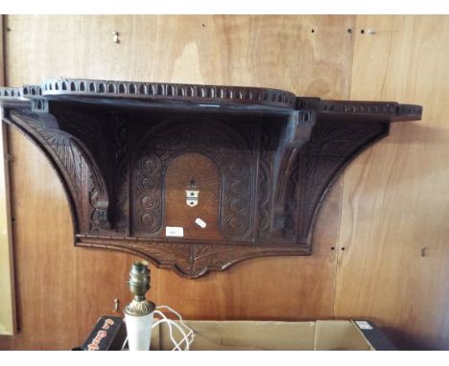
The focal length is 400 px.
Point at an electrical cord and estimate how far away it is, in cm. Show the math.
Location: (171, 324)
Edges: (156, 321), (194, 338)
Span in the image = √((194 − 156)² + (338 − 321)²) = 42 px
Actual span ≈ 9.0 cm
Distance = focal length × actual span / span in the image = 400 × 9.0 / 42 = 85.7 cm
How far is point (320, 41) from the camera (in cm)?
84.3
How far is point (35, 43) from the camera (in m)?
0.849
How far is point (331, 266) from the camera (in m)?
0.906
